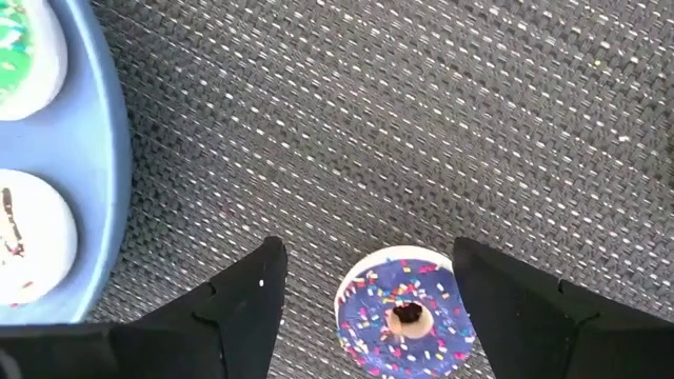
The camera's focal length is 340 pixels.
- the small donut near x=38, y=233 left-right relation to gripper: left
